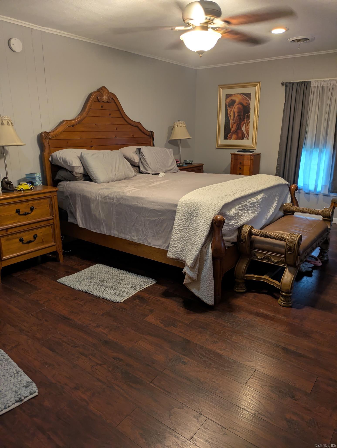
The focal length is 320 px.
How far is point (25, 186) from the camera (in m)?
3.358
